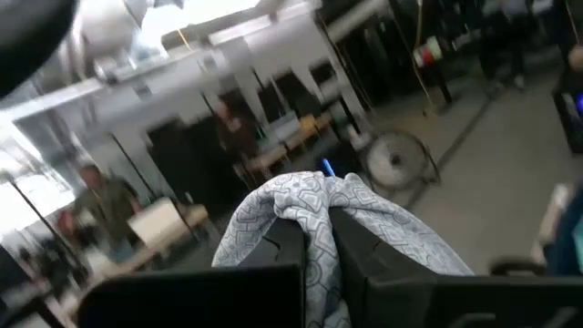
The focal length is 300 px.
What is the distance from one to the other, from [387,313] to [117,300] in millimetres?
42

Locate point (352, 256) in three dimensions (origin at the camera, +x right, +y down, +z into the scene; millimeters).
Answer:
(14, 21, 68)

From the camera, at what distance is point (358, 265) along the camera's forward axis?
6.4 cm

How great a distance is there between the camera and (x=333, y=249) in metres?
0.080

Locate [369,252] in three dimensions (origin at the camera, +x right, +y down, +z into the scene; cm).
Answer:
(1.7, 2.0, 6.8)

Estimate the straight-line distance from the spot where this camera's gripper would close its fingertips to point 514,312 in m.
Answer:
0.075

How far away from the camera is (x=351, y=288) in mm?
70

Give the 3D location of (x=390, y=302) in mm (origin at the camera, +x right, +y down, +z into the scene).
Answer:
(16, 23, 49)

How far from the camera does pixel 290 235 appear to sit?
78 millimetres

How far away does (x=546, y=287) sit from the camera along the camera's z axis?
0.117 ft

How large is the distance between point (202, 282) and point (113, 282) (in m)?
0.010

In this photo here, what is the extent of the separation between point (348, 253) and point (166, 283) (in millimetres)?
46

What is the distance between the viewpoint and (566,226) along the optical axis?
0.504m

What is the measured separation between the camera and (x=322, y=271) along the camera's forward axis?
3.10 inches

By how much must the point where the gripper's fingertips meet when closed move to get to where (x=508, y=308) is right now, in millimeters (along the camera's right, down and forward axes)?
(17, -1, -73)

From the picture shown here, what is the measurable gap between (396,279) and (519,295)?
23 mm

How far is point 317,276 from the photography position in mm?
78

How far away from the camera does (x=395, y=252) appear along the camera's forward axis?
0.223 feet

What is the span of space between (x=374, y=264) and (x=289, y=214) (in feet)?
0.108
